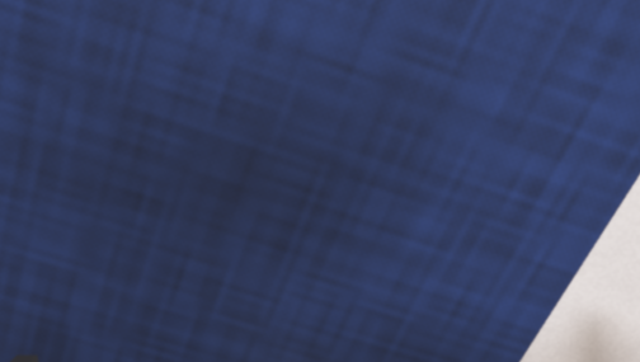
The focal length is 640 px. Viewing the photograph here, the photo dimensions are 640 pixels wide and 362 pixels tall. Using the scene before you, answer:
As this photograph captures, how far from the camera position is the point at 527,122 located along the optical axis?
0.383ft

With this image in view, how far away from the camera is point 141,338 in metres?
0.13

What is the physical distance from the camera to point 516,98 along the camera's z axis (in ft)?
0.38

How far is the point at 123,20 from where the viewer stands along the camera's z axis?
10.5 centimetres

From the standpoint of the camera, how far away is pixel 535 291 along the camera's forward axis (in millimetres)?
132

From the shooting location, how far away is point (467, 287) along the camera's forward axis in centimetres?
13.1

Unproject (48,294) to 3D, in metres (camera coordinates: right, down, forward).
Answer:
(-0.055, 0.023, 0.128)

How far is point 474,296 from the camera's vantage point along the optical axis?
13.2 cm

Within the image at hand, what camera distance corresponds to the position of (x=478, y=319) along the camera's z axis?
0.14 metres

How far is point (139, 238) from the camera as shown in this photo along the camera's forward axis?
123 mm

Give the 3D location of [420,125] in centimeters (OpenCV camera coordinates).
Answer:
(1.8, -1.0, 11.6)
